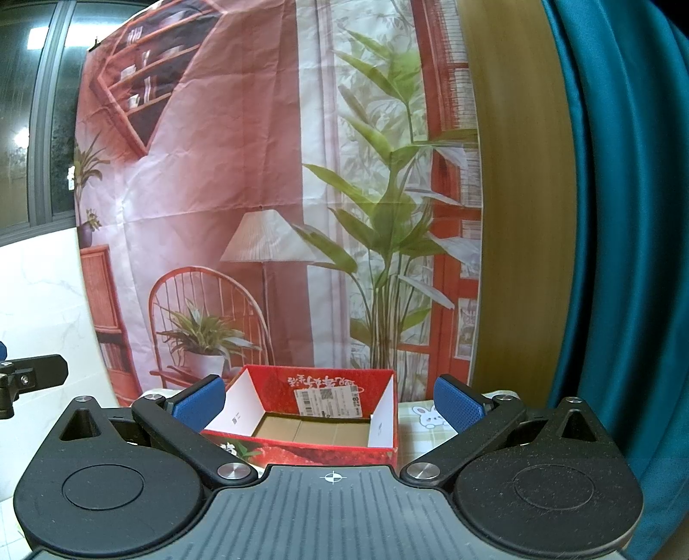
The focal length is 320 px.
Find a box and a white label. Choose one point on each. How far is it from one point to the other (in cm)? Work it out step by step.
Box: pixel (280, 415), depth: about 64.7 cm
White label: pixel (333, 401), depth: about 61.4 cm
Difference across the image: about 12.0 cm
Depth difference = 64.7 - 61.4 = 3.3 cm
Total distance = sqrt(difference across the image^2 + depth difference^2) = sqrt(12.0^2 + 3.3^2) = 12.4 cm
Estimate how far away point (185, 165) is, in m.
0.70
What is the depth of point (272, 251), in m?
0.72
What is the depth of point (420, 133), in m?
0.58
